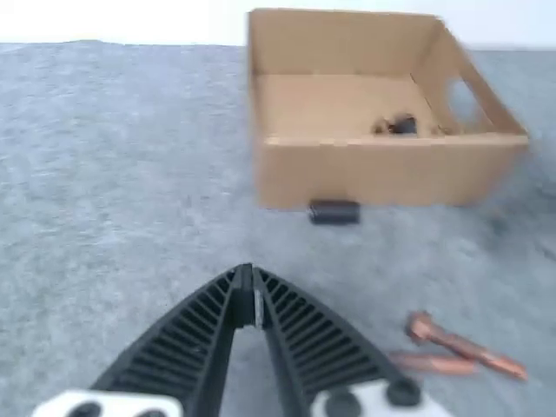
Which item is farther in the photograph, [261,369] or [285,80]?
[285,80]

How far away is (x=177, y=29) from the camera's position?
16.69 inches

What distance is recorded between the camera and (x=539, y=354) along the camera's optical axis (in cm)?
24.7

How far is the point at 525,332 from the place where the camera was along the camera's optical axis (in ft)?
0.839

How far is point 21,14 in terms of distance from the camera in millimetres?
387

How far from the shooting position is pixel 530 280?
28.1 centimetres

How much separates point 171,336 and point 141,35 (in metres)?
0.413

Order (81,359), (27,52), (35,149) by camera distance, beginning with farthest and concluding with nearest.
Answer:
1. (27,52)
2. (35,149)
3. (81,359)

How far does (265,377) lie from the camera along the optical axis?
22.1 cm

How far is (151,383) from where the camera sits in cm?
7.8

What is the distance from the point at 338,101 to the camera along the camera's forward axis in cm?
39.2

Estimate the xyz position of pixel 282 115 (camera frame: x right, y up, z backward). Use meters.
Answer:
(0.006, 0.087, -0.367)

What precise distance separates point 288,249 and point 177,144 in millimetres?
135

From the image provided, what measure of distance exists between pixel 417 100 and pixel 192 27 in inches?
9.88

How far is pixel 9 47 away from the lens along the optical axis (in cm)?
39.8

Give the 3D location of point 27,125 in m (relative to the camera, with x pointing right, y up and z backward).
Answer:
(-0.207, 0.069, -0.326)

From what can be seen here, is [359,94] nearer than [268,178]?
No

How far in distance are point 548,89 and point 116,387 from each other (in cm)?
53.9

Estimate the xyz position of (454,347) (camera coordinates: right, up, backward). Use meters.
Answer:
(0.106, -0.083, -0.235)

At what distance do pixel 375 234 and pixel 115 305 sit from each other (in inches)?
7.22

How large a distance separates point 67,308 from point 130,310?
0.036 m

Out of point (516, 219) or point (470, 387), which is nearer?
point (470, 387)

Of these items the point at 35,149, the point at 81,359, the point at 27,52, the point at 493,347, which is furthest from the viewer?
the point at 27,52
